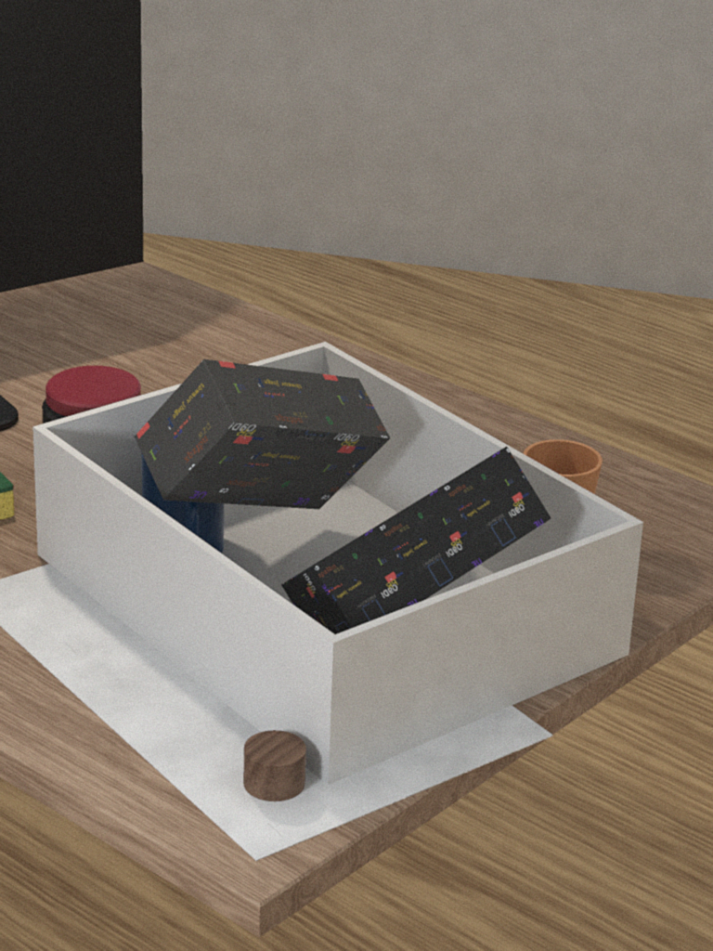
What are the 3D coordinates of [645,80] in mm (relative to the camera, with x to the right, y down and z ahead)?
(538, -735, 4090)

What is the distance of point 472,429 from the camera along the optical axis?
181.3cm

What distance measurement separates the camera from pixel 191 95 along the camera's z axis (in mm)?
4300

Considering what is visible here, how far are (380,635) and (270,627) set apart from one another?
3.34 inches

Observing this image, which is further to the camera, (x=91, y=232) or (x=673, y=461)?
(x=673, y=461)

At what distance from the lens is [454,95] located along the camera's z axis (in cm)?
418.4

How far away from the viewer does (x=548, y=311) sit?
417.6 cm

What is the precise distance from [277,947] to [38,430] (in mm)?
958

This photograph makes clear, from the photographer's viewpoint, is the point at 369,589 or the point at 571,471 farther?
the point at 571,471

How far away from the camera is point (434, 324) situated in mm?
4103

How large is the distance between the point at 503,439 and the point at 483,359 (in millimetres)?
1916

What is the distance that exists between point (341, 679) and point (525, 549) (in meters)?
0.31

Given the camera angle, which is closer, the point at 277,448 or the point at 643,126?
the point at 277,448

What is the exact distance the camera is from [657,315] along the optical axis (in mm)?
4179

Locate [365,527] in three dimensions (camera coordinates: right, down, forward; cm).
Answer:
(0.8, 4.5, 189.9)

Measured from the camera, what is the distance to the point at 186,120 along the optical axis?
14.194ft

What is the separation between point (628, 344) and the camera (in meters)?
4.06
